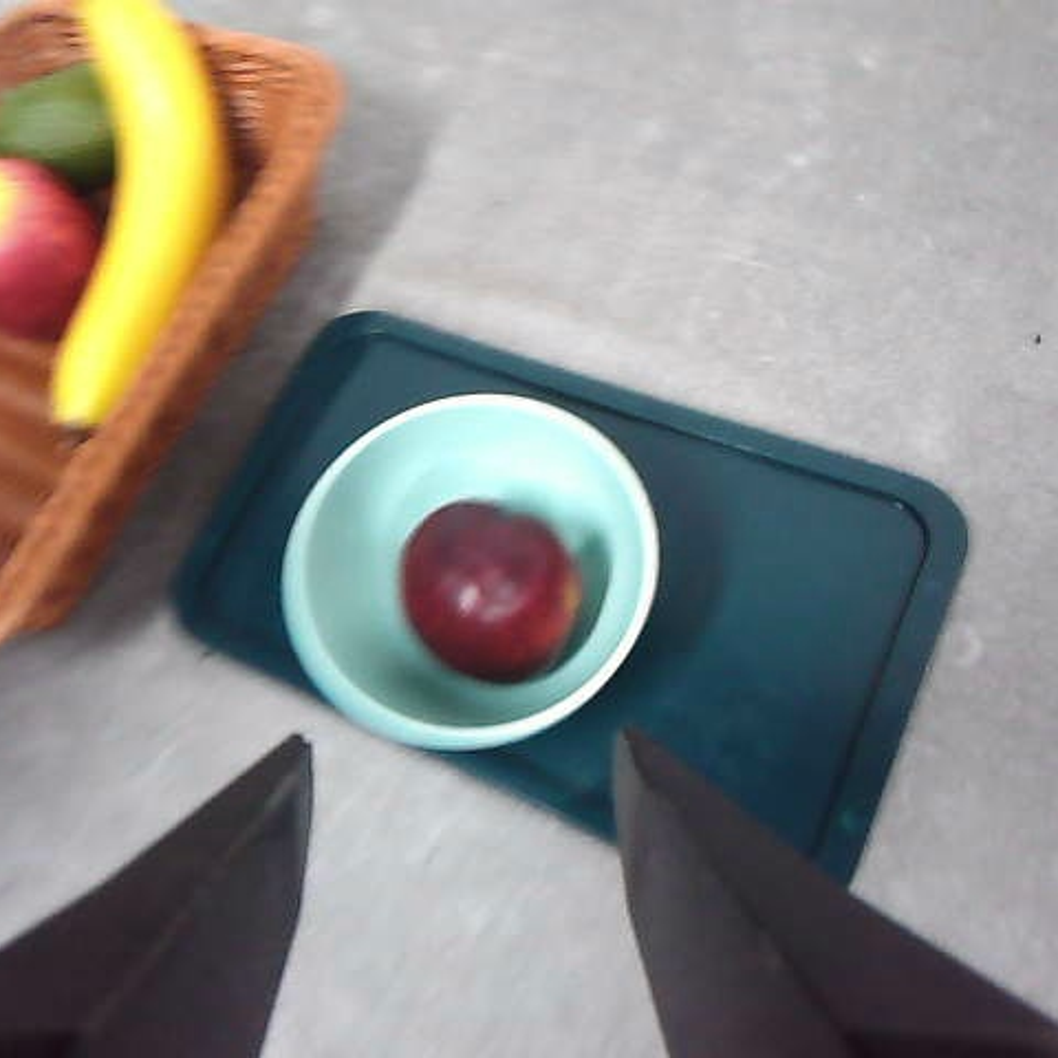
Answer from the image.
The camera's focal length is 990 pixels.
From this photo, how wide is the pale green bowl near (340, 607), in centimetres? 12.3 cm
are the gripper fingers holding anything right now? No, they're empty.
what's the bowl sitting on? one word Tray
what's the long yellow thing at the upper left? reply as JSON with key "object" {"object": "banana"}
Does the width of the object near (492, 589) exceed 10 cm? No
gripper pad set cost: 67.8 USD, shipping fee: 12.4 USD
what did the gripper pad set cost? 67.8 USD
